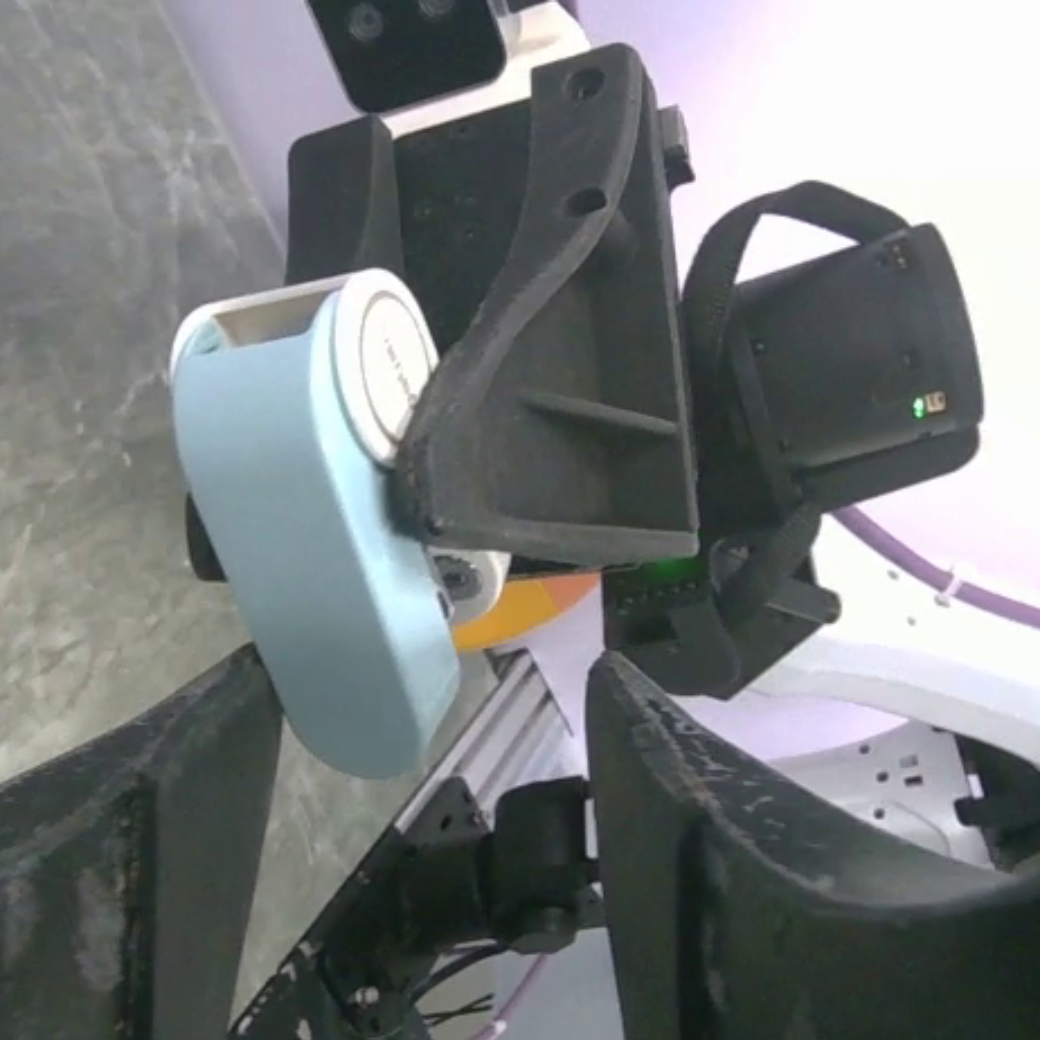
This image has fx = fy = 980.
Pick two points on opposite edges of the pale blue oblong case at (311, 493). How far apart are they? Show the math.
Actual span ≈ 6.5 cm
Endpoints: (297, 287), (331, 765)
Span in pixels = √((331 - 297)² + (765 - 287)²) = 479 px
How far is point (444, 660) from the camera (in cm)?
13.6
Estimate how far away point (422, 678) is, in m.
0.131
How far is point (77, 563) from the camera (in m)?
0.500
